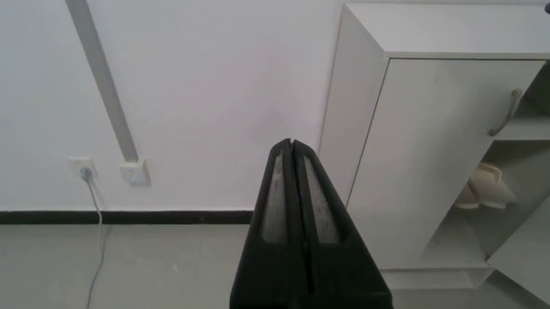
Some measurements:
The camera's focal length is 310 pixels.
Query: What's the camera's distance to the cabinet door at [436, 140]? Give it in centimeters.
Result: Maybe 54.8 centimeters.
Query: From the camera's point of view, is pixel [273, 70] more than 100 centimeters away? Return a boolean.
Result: False
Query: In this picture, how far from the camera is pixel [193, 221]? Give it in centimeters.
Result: Close to 108.2 centimeters.
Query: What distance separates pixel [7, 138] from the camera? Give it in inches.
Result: Around 32.7 inches.
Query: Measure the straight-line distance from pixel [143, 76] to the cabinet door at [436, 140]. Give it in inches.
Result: About 25.6 inches, straight-line.
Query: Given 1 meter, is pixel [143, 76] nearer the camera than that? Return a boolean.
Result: True
